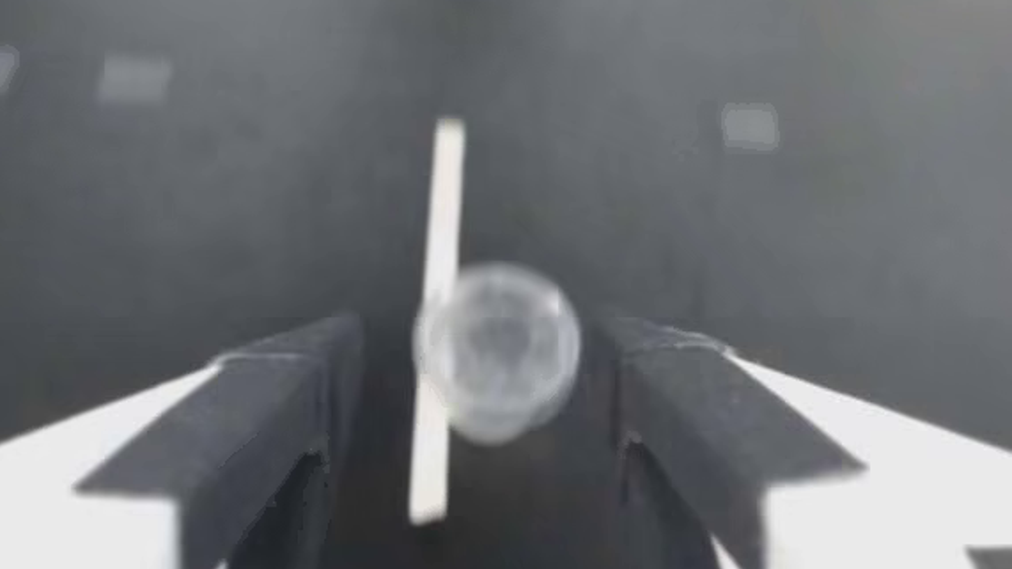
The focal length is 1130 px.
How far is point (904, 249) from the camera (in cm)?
36.1
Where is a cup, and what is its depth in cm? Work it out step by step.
Location: (497, 348)
Edge pixels: (459, 273), (544, 423)
Size in pixels = √((544 - 459)² + (423 - 273)²) = 172 px
Physical size ≈ 4.8 cm
Distance from the camera = focal length × physical size / size in pixels = 1130 × 4.8 / 172 = 31.5 cm
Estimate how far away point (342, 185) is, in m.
0.362
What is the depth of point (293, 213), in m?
0.355
